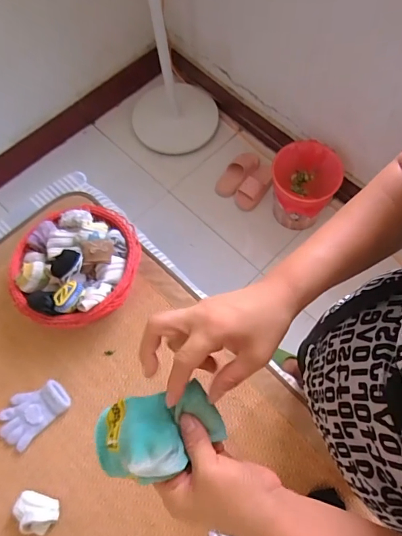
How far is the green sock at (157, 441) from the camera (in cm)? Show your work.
Edges: (96, 452), (222, 418)
Real span ≈ 11.8 cm
Span in the image = √((222 − 96)² + (452 − 418)²) = 131 px
Focal length ≈ 390 px
Depth = focal length × real span / span in the image = 390 × 11.8 / 131 = 35.1 cm
